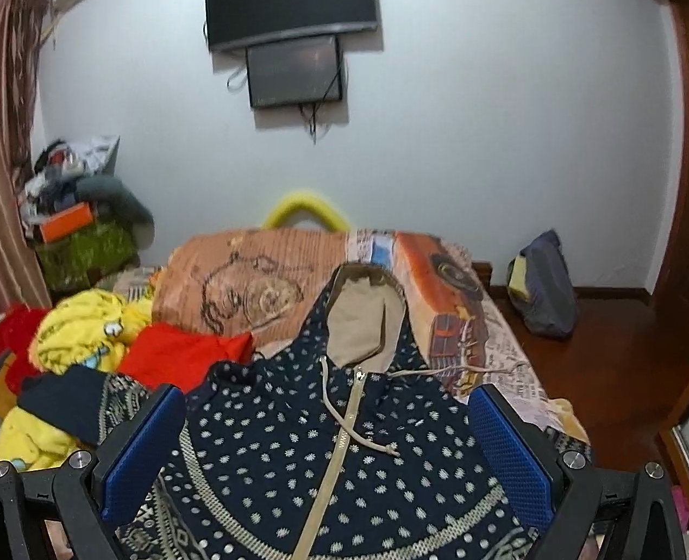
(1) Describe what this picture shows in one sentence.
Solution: A gripper with two blue-padded jaws is held over a navy patterned hooded jacket laid out on a bed, with yellow and red fabric items to the left and a dark screen on the wall behind.
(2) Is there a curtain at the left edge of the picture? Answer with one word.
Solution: Yes
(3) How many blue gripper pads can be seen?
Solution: There are two blue gripper pads.
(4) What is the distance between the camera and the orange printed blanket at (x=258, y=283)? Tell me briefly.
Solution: The camera sees the orange printed blanket at (x=258, y=283) at a depth of 0.71 meters.
